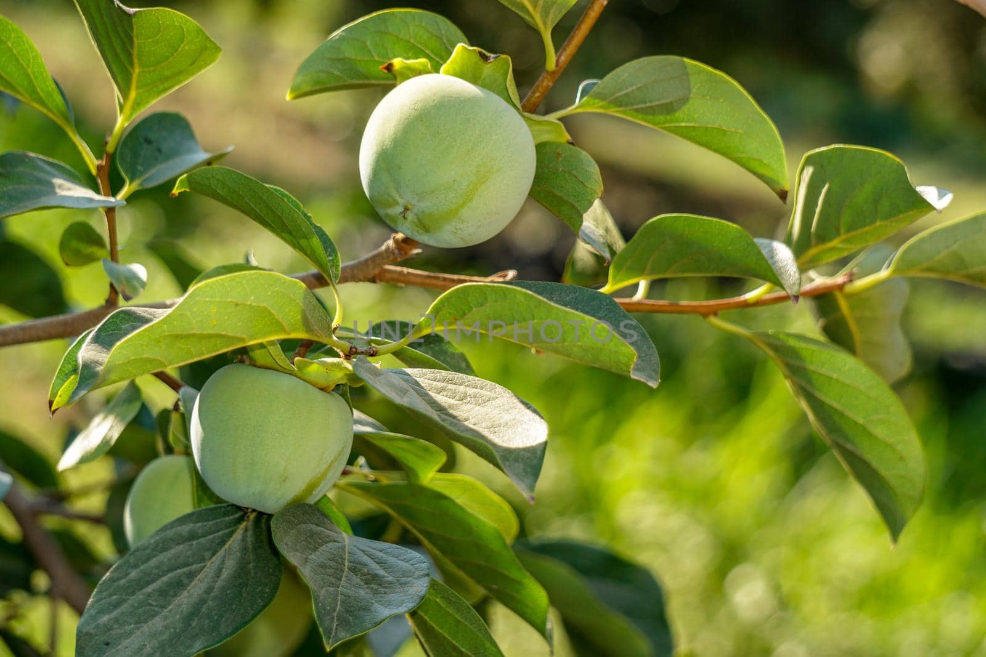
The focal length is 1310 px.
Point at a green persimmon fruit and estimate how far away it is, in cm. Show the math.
Location: (447, 162)
Endpoints: (370, 116), (520, 205)
Size in the image = √((520 - 370)² + (205 - 116)²) = 174 px
Actual size ≈ 6.0 cm
Distance = focal length · actual size / size in the image = 1310 · 6.0 / 174 = 45.2 cm
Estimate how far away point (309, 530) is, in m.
0.447
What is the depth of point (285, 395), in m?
0.436
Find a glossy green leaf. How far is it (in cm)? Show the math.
Location: (198, 328)
Endpoints: (78, 361), (315, 297)
Size in the image = √((315 - 78)² + (361 - 297)²) = 245 px
Actual size ≈ 7.6 cm
Distance = focal length · actual size / size in the image = 1310 · 7.6 / 245 = 40.6 cm
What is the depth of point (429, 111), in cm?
45.1
